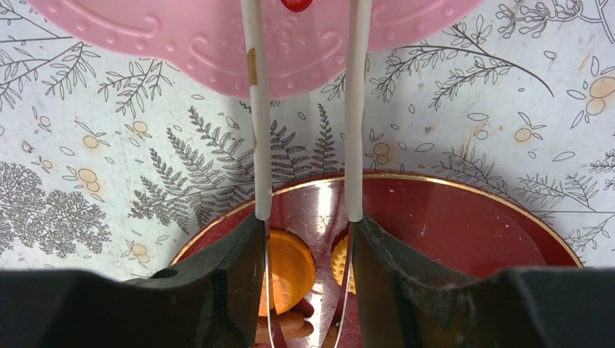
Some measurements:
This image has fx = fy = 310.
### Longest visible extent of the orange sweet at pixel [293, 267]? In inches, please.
1.8

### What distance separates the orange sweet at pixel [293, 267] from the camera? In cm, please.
19.5

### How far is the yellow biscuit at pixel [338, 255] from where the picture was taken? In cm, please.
19.7

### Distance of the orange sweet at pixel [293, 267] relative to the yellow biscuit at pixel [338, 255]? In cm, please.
2.9

